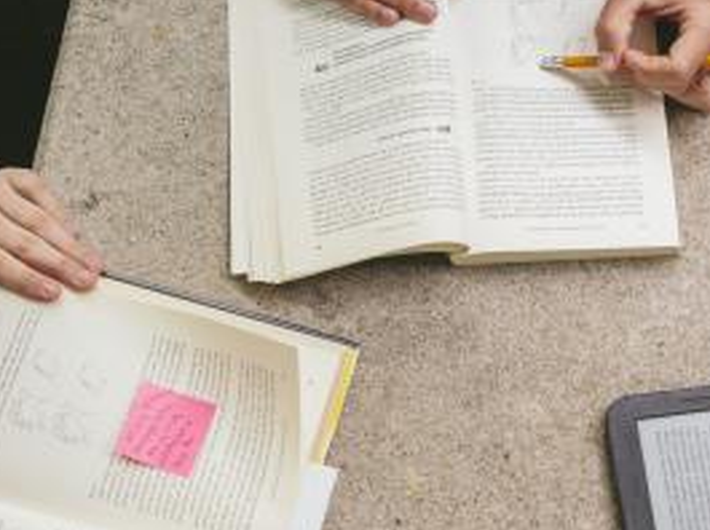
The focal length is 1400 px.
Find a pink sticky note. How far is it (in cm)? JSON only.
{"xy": [164, 429], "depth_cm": 89.5}
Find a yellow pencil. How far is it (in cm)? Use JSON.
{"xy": [596, 60], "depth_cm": 97.8}
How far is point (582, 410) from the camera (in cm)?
93.5
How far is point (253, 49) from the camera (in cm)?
99.2
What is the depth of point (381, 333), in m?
0.945
